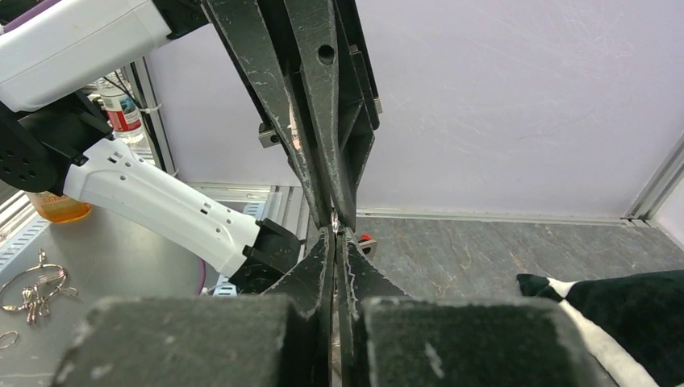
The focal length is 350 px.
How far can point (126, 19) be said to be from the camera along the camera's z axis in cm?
24.4

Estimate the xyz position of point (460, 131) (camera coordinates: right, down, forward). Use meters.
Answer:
(0.230, -0.121, 0.662)

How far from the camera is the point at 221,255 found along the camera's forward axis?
15.38 inches

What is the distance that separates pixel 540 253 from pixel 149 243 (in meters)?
0.687

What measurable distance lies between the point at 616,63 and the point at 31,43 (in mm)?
777

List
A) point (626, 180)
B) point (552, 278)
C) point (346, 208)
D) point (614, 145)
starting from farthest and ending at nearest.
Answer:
point (626, 180) → point (614, 145) → point (552, 278) → point (346, 208)

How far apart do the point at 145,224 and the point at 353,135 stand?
0.289m

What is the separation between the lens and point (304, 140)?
16.0 centimetres

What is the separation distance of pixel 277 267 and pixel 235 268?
0.159 feet

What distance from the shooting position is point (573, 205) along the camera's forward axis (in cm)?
76.2

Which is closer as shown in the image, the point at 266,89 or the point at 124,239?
the point at 266,89

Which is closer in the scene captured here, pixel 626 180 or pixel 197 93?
pixel 197 93

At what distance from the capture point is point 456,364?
0.098 feet

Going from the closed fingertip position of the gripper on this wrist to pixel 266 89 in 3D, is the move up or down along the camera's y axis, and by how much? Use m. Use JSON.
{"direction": "up", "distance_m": 0.066}

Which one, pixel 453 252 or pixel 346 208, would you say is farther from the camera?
pixel 453 252

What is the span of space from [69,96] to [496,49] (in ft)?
1.950

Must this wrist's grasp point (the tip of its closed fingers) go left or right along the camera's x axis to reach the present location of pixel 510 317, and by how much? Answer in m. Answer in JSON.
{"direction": "right", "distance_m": 0.018}

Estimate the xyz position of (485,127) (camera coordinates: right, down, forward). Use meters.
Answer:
(0.275, -0.126, 0.656)

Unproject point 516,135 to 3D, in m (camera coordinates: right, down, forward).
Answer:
(0.337, -0.114, 0.664)

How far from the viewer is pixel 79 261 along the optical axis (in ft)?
1.833

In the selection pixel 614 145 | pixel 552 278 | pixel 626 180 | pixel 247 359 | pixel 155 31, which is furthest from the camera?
pixel 626 180

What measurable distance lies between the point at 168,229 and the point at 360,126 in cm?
27.7

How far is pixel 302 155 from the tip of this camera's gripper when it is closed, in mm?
39

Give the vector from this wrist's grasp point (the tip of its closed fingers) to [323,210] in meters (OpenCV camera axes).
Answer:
(-0.006, -0.010, 0.004)

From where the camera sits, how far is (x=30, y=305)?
487 mm

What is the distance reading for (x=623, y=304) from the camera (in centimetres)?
42.8

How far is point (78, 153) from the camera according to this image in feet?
1.099
